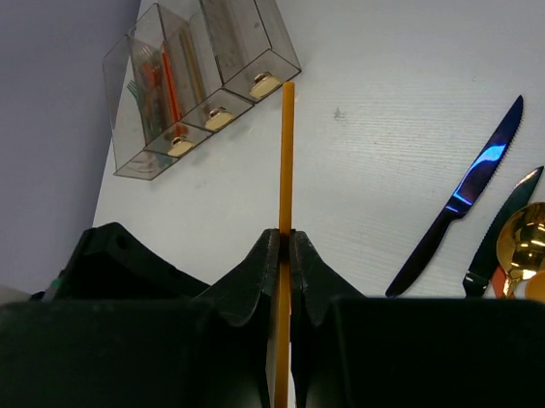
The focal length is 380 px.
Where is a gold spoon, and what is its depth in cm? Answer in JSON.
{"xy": [531, 239], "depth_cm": 28.2}
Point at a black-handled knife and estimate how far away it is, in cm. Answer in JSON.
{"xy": [482, 169], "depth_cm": 33.2}
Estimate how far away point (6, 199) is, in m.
0.634
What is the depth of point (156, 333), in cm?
3.5
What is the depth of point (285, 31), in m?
0.488
